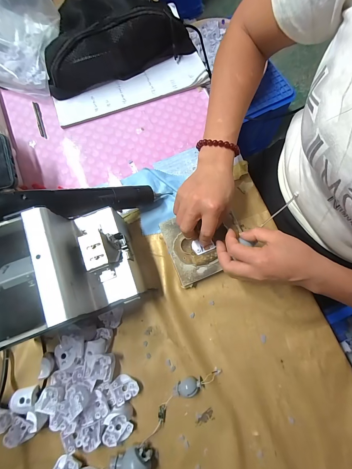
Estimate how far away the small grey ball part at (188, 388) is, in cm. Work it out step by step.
Edges: (175, 386), (202, 386)
Real size ≈ 3.7 cm
Size in the image = 202 - 175 = 27 px
Focal length ≈ 240 px
Depth = focal length * real size / size in the image = 240 * 3.7 / 27 = 32.9 cm
